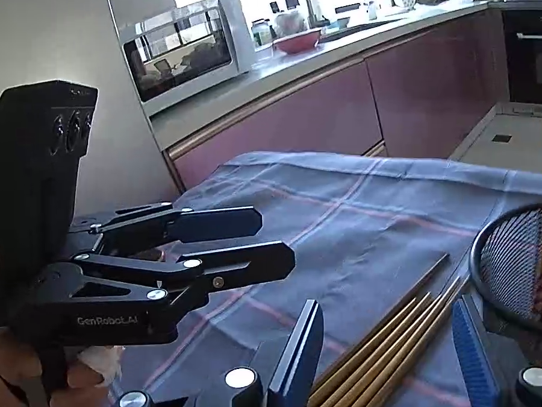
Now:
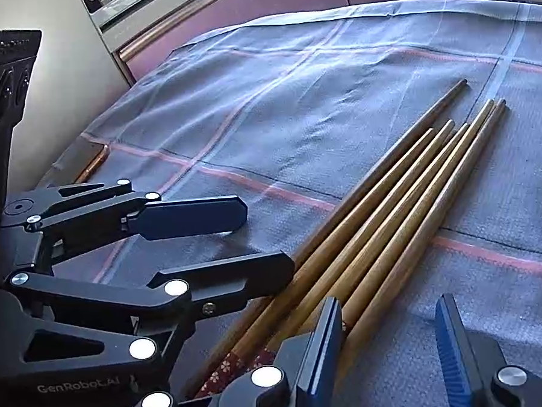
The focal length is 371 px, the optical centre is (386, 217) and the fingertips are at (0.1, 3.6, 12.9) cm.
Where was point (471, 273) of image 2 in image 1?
[421, 403]
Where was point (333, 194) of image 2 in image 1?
[343, 341]
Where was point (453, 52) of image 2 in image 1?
[445, 222]
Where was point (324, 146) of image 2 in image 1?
[340, 301]
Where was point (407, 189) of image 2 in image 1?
[393, 342]
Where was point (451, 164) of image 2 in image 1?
[425, 325]
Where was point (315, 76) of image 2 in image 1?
[337, 235]
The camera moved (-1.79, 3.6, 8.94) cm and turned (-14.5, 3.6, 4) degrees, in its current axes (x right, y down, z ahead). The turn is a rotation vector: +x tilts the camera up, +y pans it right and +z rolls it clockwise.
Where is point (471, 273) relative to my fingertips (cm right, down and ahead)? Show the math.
Match in image 1: (421, 403)
Lens distortion: too large to triangulate
Depth ≈ 13.6 cm
Right of the camera = (x − centre x) × depth / focal length = (471 − 386) × 13.6 / 371 = 3.1 cm
Down from the camera = (y − centre y) × depth / focal length = (273 − 217) × 13.6 / 371 = 2.1 cm
From the fingertips = (right, down, depth) − fingertips = (3.1, 2.1, 13.6) − (0.1, 3.6, 12.9) = (3.0, -1.5, 0.7) cm
Between the fingers? maybe
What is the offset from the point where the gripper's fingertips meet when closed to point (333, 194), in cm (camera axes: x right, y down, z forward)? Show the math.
Match in image 1: (343, 341)
Lens distortion: too large to triangulate
Depth ≈ 17.8 cm
Right of the camera = (x − centre x) × depth / focal length = (333 − 386) × 17.8 / 371 = -2.5 cm
Down from the camera = (y − centre y) × depth / focal length = (194 − 217) × 17.8 / 371 = -1.1 cm
From the fingertips = (right, down, depth) − fingertips = (-2.5, -1.1, 17.8) − (0.1, 3.6, 12.9) = (-2.6, -4.7, 4.9) cm
Between the fingers? no
